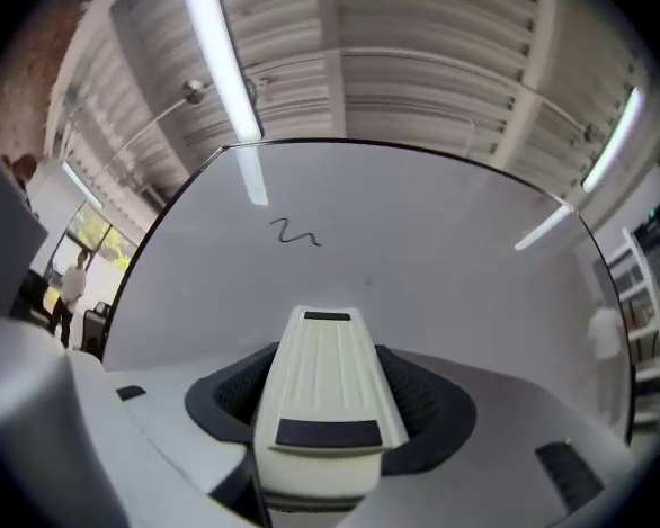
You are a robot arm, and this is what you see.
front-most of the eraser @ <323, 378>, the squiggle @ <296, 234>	eraser
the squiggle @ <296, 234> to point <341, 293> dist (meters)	0.083
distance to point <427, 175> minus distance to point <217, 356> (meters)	0.113
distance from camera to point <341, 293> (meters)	0.151
